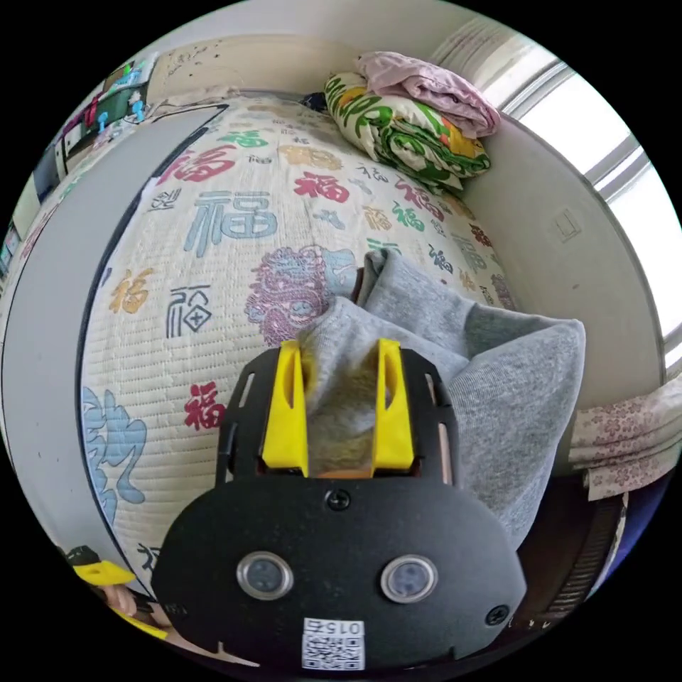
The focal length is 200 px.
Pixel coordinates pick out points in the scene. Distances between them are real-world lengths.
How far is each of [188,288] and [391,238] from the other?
44.3cm

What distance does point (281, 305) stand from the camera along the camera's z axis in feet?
0.93

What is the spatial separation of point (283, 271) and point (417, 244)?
0.39 m

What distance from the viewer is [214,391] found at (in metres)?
0.21

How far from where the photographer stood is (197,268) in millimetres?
249

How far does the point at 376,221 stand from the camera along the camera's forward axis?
17.93 inches

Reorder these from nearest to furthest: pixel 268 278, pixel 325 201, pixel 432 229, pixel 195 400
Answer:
pixel 195 400 < pixel 268 278 < pixel 325 201 < pixel 432 229

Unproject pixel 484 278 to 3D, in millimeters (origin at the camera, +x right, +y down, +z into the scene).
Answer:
(517, -250, 603)

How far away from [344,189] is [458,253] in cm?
43.0

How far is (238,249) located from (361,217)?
31.1cm

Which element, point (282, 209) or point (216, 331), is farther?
point (282, 209)

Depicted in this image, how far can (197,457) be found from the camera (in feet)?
0.59

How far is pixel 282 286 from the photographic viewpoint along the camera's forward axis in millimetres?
294

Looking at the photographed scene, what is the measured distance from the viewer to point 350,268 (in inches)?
14.09

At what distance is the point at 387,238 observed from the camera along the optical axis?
1.452 ft

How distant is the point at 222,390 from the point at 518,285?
1093 millimetres

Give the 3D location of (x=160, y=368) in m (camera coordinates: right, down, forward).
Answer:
(-0.230, 0.026, 0.194)

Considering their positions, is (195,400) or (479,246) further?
(479,246)

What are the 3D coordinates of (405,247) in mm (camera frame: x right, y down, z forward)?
(158, -252, 460)

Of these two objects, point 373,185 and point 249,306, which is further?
point 373,185

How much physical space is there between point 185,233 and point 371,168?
717mm

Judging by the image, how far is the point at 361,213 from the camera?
44.2cm

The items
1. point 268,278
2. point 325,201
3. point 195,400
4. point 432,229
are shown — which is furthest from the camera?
point 432,229
